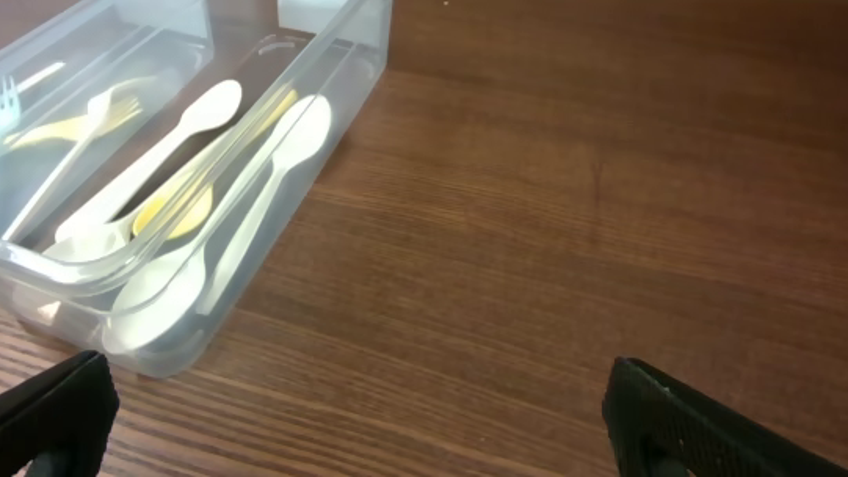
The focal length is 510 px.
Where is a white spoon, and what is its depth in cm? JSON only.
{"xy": [212, 109], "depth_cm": 36.0}
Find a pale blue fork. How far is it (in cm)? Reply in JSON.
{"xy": [3, 107], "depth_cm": 25.8}
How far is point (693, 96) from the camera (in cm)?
38.8
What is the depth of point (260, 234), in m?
0.266
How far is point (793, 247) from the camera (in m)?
0.287
